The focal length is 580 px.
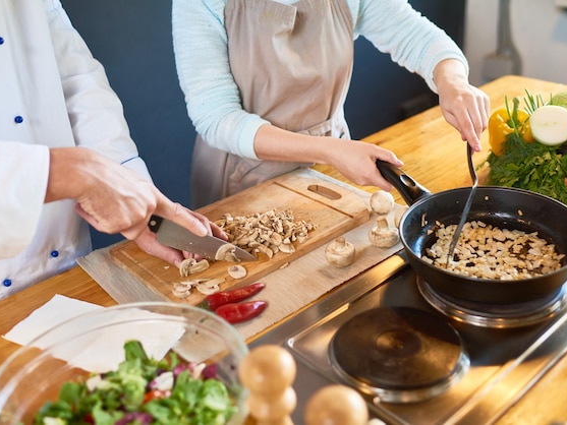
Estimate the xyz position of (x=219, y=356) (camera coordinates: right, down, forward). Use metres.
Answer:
(-0.09, 0.20, 0.79)

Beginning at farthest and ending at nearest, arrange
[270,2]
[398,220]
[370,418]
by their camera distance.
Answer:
[270,2], [398,220], [370,418]

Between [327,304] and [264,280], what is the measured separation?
179 mm

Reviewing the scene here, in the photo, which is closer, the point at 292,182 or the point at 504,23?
the point at 292,182

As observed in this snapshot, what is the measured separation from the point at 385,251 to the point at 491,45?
8.74 feet

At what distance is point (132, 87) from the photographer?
2.24 metres

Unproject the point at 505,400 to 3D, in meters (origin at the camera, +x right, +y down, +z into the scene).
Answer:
(0.29, 0.25, 0.76)

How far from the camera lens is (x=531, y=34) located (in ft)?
10.4

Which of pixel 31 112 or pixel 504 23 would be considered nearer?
pixel 31 112

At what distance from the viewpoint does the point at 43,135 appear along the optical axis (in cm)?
127

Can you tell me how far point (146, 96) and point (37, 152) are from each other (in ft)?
4.89

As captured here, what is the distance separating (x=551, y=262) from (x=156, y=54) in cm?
176

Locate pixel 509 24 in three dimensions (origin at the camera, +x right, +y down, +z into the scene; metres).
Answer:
(1.27, -1.05, 3.22)

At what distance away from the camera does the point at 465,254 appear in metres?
1.04

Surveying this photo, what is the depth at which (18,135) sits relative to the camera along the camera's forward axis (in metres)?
1.22

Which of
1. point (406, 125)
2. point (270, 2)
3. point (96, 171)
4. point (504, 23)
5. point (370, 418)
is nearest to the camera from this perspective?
point (370, 418)

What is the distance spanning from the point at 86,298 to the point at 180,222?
24 centimetres

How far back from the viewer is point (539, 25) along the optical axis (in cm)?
311

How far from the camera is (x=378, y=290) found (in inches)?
39.9

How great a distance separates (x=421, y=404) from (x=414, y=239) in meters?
0.39

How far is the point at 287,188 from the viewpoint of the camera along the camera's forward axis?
1.44 metres

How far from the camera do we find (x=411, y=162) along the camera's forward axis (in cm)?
155

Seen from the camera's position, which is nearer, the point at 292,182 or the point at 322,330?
the point at 322,330
